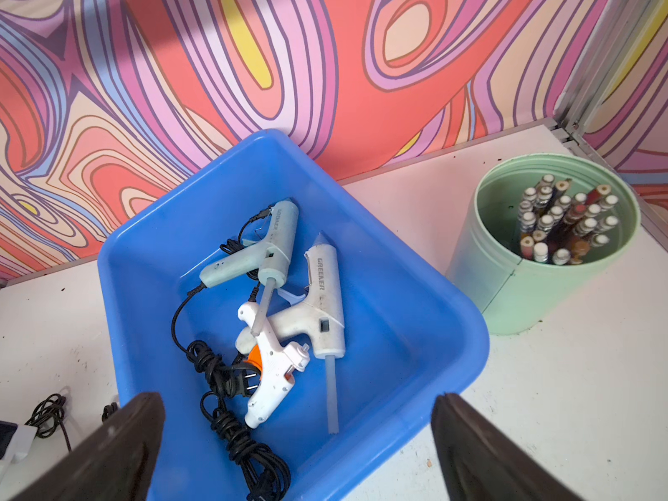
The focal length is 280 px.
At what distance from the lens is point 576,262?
0.752 feet

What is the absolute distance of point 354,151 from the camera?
501 millimetres

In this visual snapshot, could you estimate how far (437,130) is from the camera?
501 millimetres

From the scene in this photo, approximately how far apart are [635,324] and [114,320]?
0.573 metres

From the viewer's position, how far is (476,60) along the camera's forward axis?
0.424 m

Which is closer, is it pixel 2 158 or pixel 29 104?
pixel 29 104

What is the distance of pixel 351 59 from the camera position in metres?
0.392

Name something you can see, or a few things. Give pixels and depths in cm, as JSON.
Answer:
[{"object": "orange trigger", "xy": [254, 358], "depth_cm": 34.2}, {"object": "blue storage box", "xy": [392, 304], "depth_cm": 35.0}]

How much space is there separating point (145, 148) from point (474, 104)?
0.535m

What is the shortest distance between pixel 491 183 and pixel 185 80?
1.302 ft

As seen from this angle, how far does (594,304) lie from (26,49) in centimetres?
72.7

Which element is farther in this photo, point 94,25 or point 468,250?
point 94,25

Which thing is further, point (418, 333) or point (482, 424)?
point (418, 333)

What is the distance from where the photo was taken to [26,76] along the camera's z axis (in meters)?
0.318

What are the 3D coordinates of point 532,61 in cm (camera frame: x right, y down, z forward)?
(28.2, -25.5, 44.1)

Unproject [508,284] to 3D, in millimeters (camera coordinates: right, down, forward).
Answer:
(144, 27, 254)

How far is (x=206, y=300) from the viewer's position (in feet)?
1.424

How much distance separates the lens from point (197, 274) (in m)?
0.461
